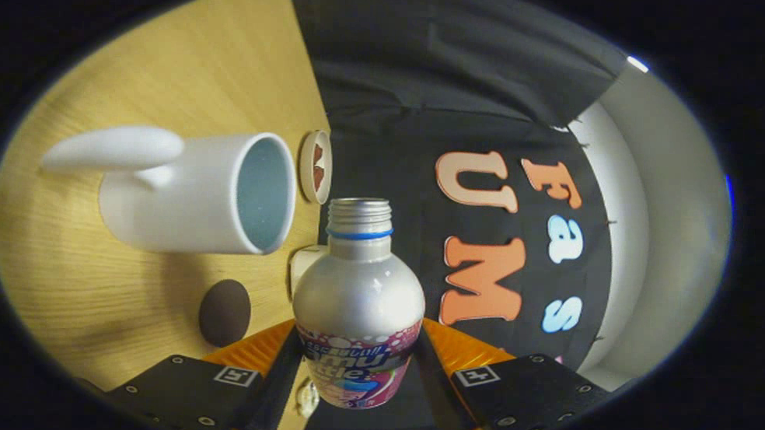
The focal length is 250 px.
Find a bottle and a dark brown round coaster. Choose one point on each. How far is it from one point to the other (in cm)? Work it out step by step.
Bottle: pixel (361, 295), depth ~ 10.1 cm
Dark brown round coaster: pixel (225, 306), depth ~ 26.0 cm
Gap in the image plane ~ 16.8 cm
Depth gap = 26.0 - 10.1 = 15.9 cm
Distance = sqrt(gap in the image plane**2 + depth gap**2) = sqrt(16.8**2 + 15.9**2) = 23.1 cm
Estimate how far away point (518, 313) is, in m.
0.71
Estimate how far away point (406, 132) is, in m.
0.81
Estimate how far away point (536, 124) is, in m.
0.76
